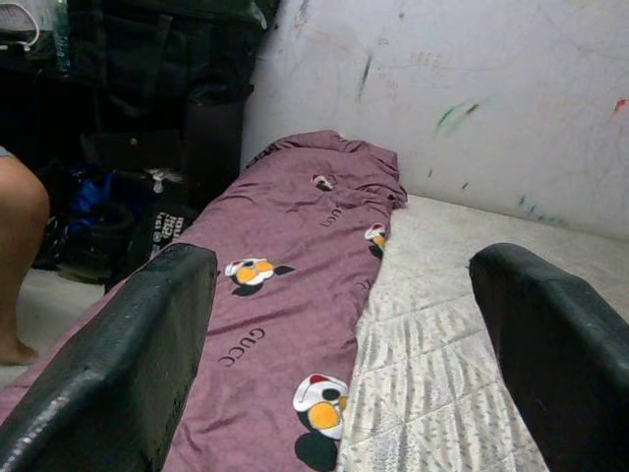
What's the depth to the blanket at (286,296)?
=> 71.0 centimeters
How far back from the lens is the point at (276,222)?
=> 94.9 centimeters
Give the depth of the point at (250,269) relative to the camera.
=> 77.2 centimeters
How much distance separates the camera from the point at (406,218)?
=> 114.4 centimeters
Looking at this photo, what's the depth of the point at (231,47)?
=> 100.5 centimeters
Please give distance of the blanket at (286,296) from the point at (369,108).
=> 78.8 centimeters
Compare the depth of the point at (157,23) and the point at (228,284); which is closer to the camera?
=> the point at (228,284)
